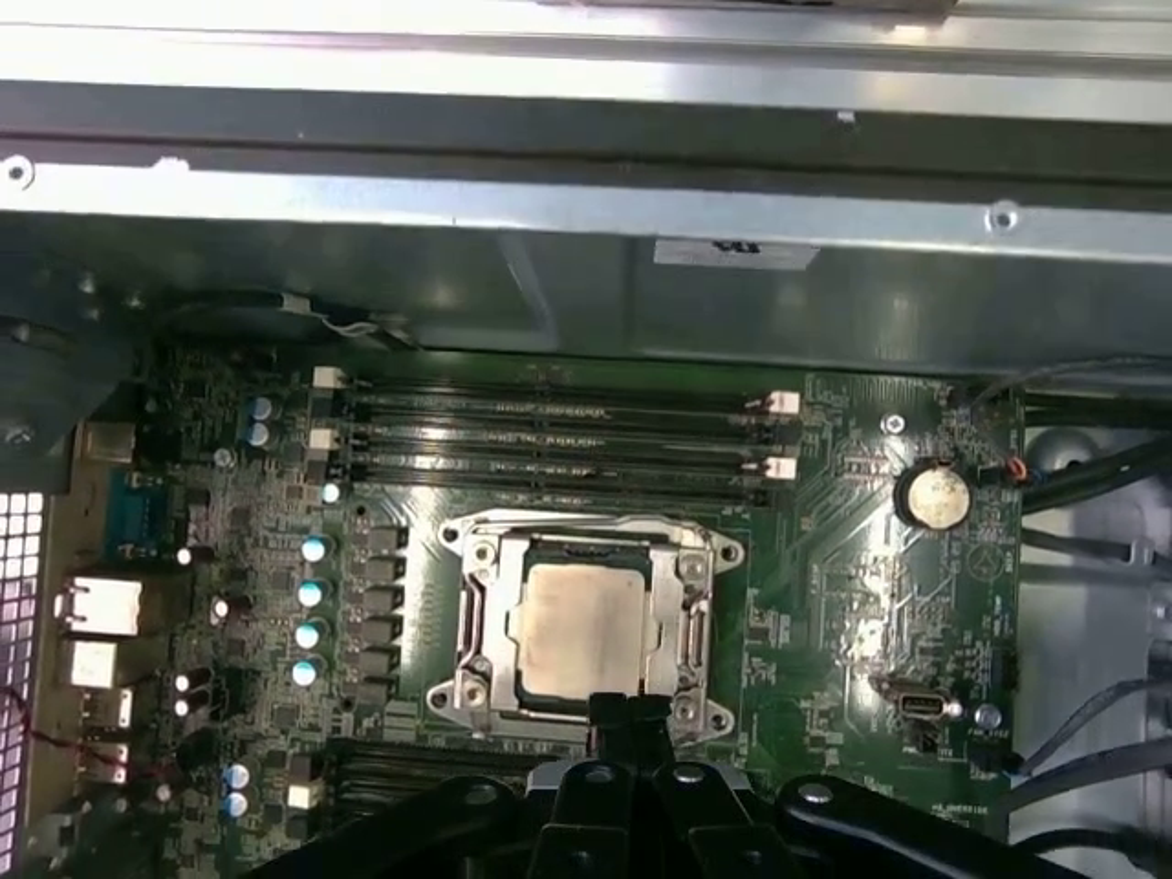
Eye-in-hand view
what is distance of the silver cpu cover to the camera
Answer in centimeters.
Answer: 24.1 cm
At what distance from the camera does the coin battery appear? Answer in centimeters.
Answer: 23.5 cm
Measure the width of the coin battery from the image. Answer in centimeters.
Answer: 2.4 cm
